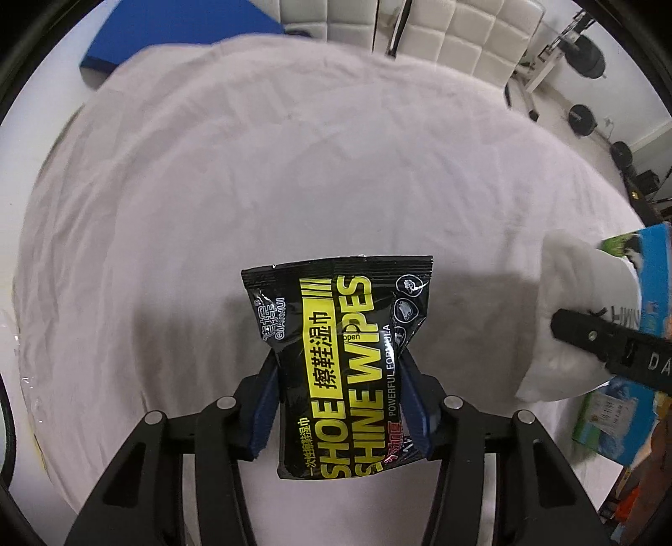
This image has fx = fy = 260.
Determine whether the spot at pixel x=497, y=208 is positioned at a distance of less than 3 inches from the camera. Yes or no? no
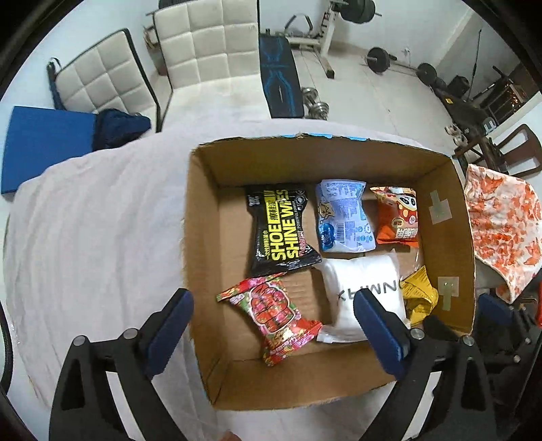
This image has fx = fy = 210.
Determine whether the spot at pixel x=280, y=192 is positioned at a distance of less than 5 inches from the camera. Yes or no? no
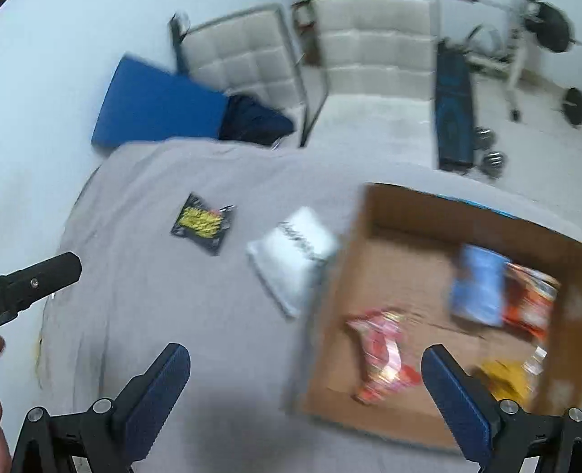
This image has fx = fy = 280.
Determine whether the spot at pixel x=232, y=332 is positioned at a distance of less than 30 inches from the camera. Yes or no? yes
